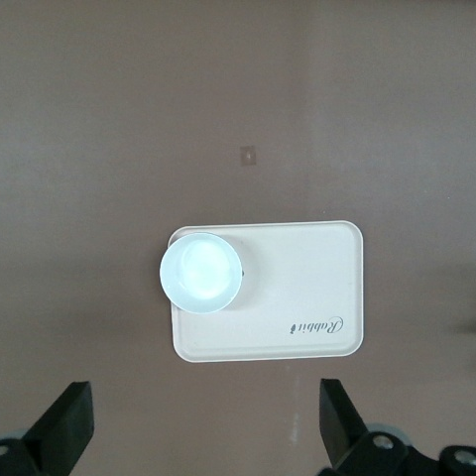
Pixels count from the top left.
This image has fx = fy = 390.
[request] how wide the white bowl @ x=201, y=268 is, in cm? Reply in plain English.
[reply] The span of the white bowl @ x=201, y=268 from edge to edge is 12.0 centimetres.
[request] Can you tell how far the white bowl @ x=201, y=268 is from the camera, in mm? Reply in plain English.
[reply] The range from the camera to the white bowl @ x=201, y=268 is 594 millimetres.
